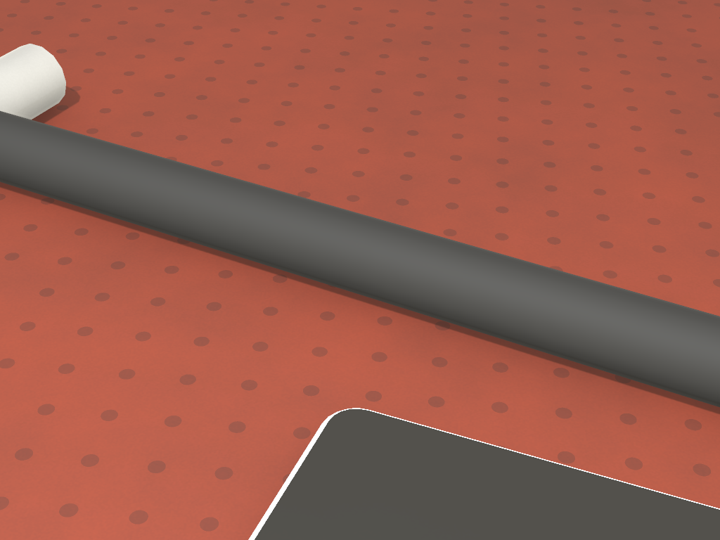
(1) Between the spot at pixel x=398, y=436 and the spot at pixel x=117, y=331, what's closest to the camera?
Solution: The spot at pixel x=398, y=436, I think.
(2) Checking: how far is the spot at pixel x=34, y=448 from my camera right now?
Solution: Maybe 31.4 centimetres.
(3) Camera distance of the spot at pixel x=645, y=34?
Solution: The camera is 56.0 centimetres from the spot at pixel x=645, y=34.
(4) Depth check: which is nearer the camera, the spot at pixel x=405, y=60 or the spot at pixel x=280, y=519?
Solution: The closer one is the spot at pixel x=280, y=519.
